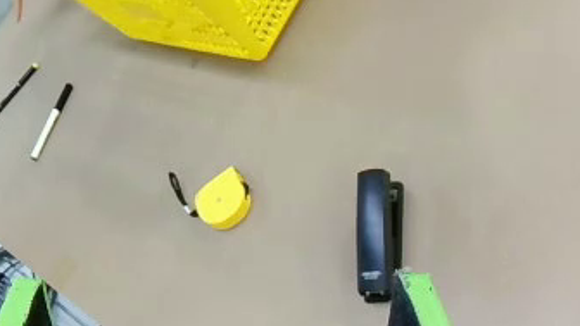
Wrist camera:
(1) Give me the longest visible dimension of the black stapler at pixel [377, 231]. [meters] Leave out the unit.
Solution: 0.118
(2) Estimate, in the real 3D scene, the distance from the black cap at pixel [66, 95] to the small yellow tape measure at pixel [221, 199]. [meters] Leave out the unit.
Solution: 0.406
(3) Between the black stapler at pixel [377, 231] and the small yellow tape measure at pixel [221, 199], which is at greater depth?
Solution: small yellow tape measure
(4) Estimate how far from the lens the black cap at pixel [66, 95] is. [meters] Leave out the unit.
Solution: 0.977
